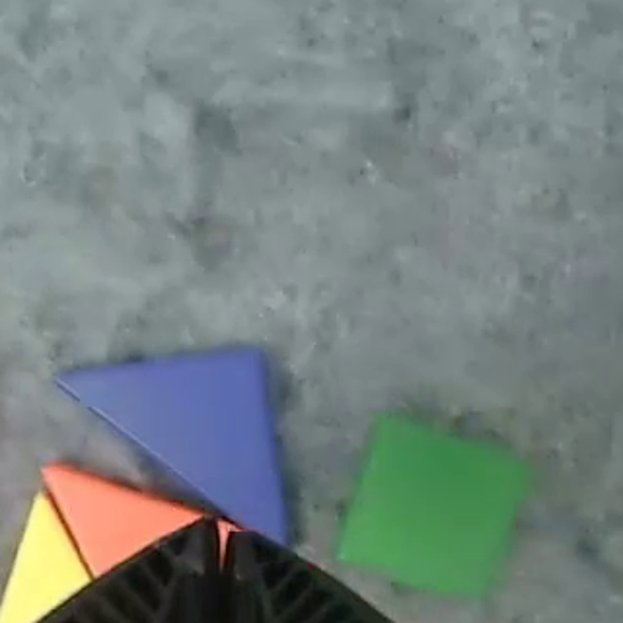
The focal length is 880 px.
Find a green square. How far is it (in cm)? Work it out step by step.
Location: (433, 503)
Edges: (356, 484), (511, 535)
Apparent size = √((511 - 356)² + (535 - 484)²) = 163 px
Real size ≈ 3.7 cm
Distance = focal length · real size / apparent size = 880 · 3.7 / 163 = 20.0 cm
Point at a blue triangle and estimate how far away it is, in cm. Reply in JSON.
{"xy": [199, 429], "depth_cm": 19.1}
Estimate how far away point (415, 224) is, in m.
0.20
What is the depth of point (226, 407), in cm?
19.1
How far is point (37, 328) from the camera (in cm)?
19.8
